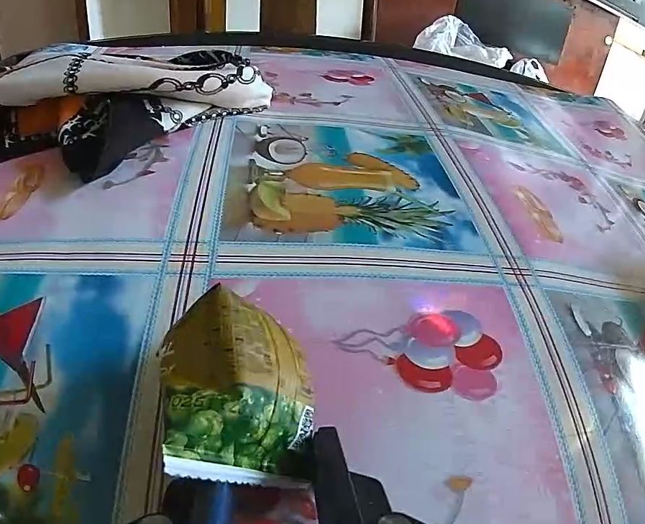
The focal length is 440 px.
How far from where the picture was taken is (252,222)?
20.1cm

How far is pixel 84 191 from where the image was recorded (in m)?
0.207

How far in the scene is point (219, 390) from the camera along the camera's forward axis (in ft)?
0.305

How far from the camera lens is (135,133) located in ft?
0.730

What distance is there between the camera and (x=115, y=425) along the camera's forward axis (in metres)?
0.120

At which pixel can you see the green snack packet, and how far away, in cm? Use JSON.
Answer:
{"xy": [238, 387], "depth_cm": 9.4}

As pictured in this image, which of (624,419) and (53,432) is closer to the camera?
(53,432)

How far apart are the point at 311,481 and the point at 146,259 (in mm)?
117

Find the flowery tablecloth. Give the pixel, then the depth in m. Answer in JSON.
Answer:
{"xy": [421, 243], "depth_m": 0.206}

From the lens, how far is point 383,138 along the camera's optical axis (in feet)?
0.931

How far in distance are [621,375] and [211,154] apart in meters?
0.241

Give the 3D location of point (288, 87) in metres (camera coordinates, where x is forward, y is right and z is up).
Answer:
(0.335, -0.024, 0.141)

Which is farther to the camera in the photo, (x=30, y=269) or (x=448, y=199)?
(x=448, y=199)

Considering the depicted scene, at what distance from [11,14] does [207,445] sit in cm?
165.3

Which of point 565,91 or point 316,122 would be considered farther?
point 565,91

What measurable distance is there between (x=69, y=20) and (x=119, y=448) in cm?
153.5

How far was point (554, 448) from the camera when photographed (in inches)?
5.29

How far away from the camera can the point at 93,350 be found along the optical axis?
13.9 centimetres

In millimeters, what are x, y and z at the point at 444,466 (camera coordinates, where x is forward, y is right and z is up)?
(126, 40, -63)
